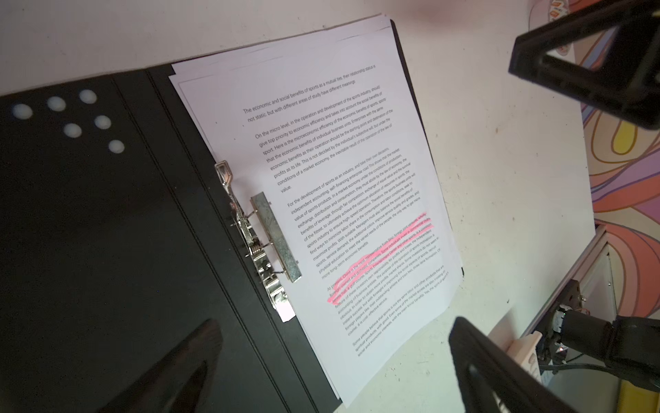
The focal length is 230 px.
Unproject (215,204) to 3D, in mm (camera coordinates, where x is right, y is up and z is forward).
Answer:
(-88, -1, 175)

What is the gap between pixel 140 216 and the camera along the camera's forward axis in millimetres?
154

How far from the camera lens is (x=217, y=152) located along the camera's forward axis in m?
0.174

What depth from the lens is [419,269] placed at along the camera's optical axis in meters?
0.270

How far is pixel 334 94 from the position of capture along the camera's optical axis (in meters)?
0.218

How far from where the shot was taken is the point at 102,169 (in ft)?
0.476

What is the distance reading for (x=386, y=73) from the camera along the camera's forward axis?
0.807 feet

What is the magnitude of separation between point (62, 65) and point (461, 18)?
39.6cm

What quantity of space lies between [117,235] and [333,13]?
0.243 meters

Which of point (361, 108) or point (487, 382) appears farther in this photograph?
point (361, 108)

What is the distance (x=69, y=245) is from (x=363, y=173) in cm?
22.0

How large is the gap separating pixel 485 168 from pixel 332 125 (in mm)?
249

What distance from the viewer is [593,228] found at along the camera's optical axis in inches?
20.63

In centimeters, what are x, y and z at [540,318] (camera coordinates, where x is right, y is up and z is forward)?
(37.9, -19.6, 41.7)

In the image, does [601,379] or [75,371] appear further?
[601,379]

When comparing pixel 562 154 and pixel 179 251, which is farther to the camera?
pixel 562 154

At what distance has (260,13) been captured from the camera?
0.187m

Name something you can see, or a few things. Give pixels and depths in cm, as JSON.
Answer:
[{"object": "metal clip", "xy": [263, 243], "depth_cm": 18.7}]
